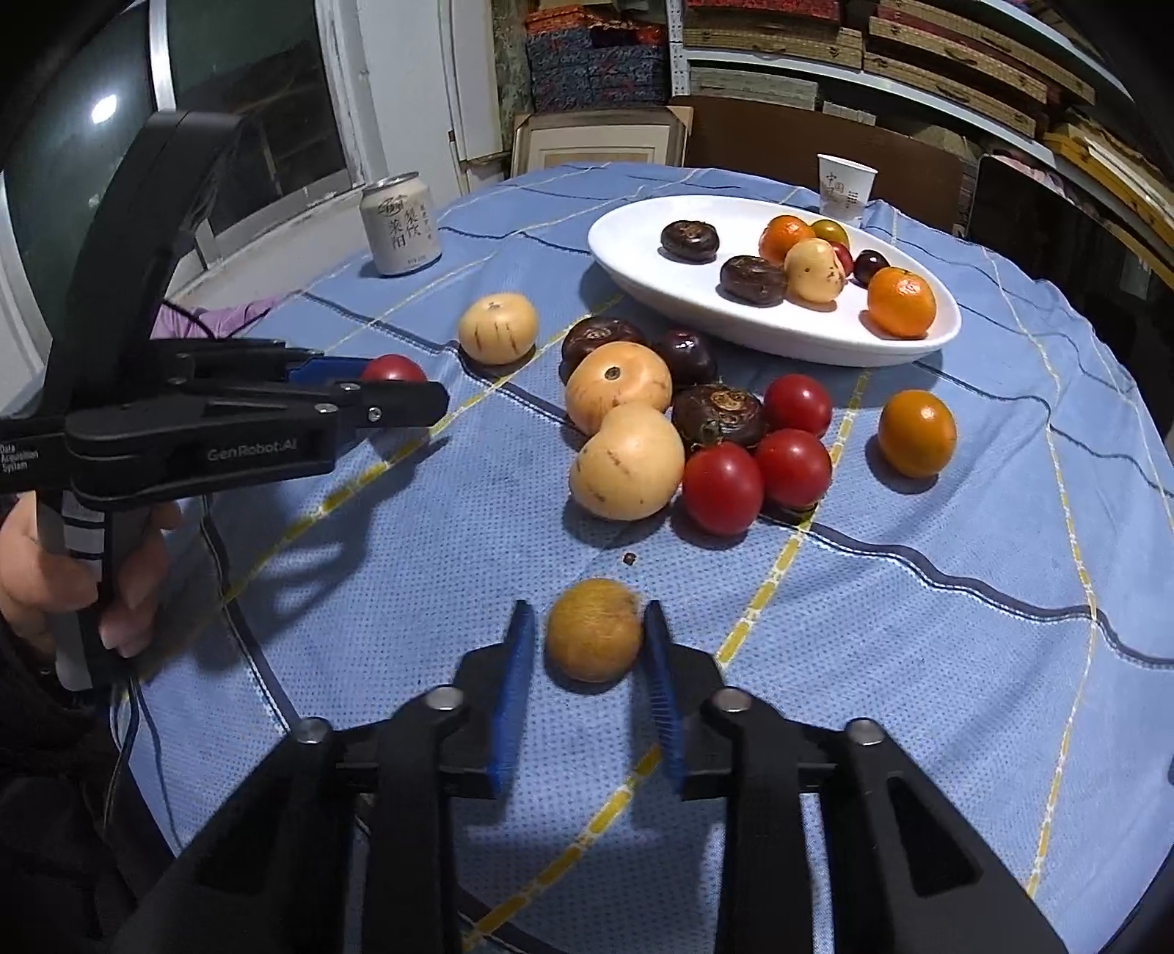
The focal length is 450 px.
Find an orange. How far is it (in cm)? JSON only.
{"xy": [919, 432], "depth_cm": 14.5}
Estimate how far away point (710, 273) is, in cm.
27.2
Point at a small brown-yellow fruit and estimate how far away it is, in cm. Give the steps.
Pixel: (593, 624)
Opposite edges: (593, 579), (593, 682)
Size in the image = 682 − 579 = 103 px
Real size ≈ 2.8 cm
Distance = focal length × real size / size in the image = 450 × 2.8 / 103 = 12.2 cm
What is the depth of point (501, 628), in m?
0.136
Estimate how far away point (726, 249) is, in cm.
30.1
